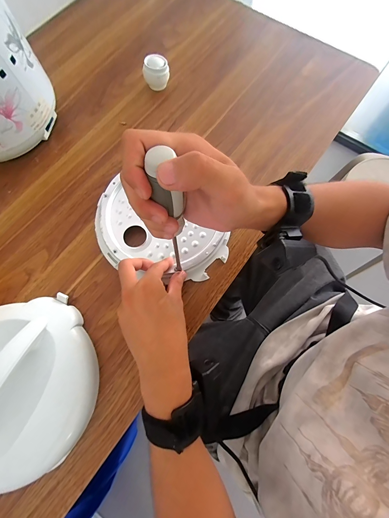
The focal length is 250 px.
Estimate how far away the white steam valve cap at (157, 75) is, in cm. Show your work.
Edges: (156, 54), (156, 91)
True size ≈ 6.7 cm
Size in pixels = 91 − 54 = 37 px
Depth = focal length × true size / size in pixels = 250 × 6.7 / 37 = 45.3 cm
